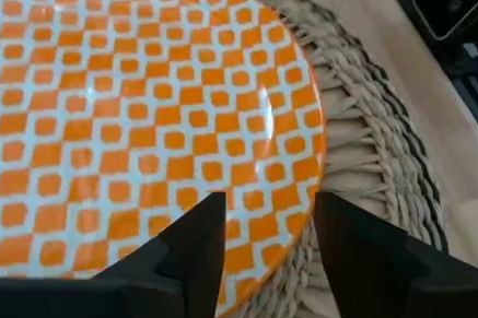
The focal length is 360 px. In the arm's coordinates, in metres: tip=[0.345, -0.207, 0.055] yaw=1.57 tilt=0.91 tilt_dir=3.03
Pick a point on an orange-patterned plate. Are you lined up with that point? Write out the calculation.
Orange-patterned plate: pixel (101, 94)
Spot straight below the gripper: (251, 243)
Gap right in the picture ~ -0.073 m
Gap up in the picture ~ 0.071 m
Picture right, in the arm's axes = (cos(yaw), sin(yaw)) = (cos(1.57), sin(1.57)) = (0.001, 1.000)
Picture up, in the arm's axes = (-sin(yaw), cos(yaw)) = (-1.000, 0.001)
Move = gap right * picture right + gap up * picture up = -0.073 * (0.001, 1.000) + 0.071 * (-1.000, 0.001) = (-0.071, -0.073) m
New position = tip + move = (0.345, -0.207) + (-0.071, -0.073) = (0.274, -0.280) m
Distance to move = sqrt((-0.071)**2 + (-0.073)**2) = 0.102 m
Lined up (within 0.02 m)? 0.102 >= 0.02, so no
